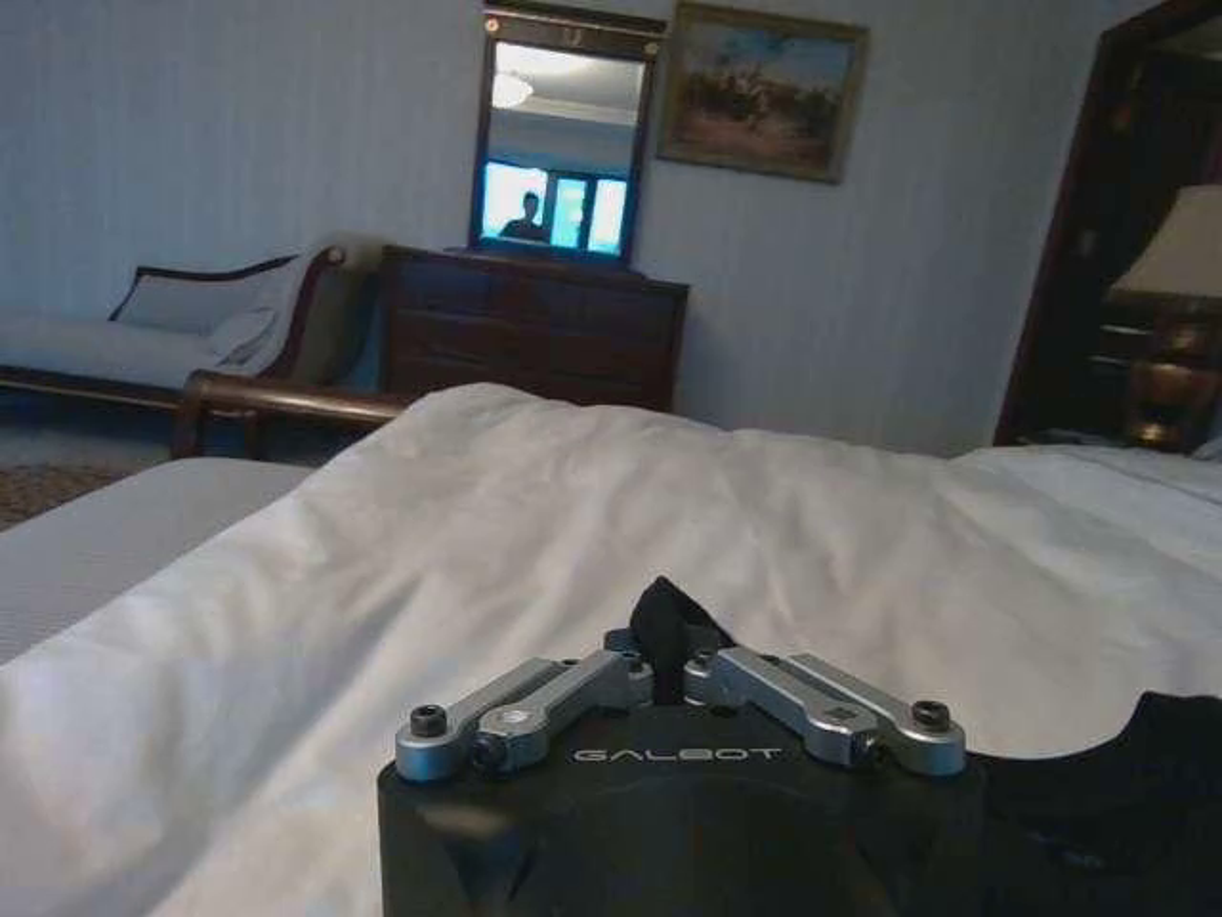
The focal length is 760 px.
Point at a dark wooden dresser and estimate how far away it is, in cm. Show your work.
Position in the image: (583, 335)
Endpoints: (386, 319), (677, 345)
Span in pixels = √((677 - 386)² + (345 - 319)²) = 292 px
Actual span ≈ 110.7 cm
Distance = focal length × actual span / span in pixels = 760 × 110.7 / 292 = 288.1 cm
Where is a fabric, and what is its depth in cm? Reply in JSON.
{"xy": [197, 740], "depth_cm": 36.8}
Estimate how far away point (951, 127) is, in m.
3.178
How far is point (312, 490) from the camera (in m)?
0.702
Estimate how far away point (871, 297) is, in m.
3.343
